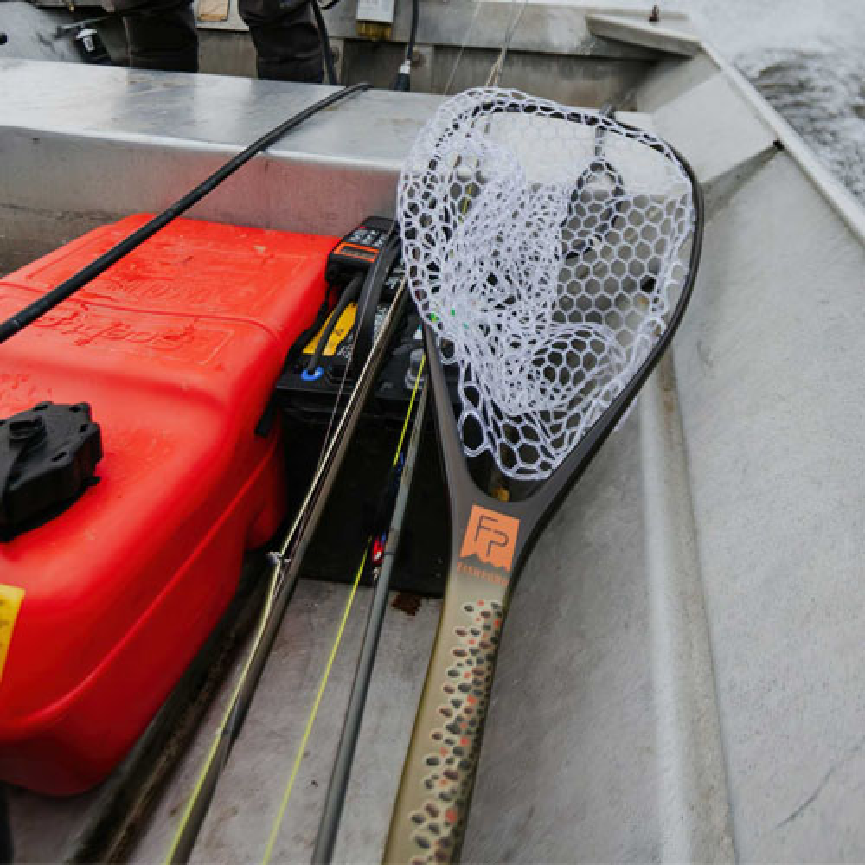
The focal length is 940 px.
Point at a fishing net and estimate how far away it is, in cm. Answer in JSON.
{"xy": [540, 265], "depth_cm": 81.9}
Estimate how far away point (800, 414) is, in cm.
64.4
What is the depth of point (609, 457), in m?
0.781
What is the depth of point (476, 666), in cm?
58.0
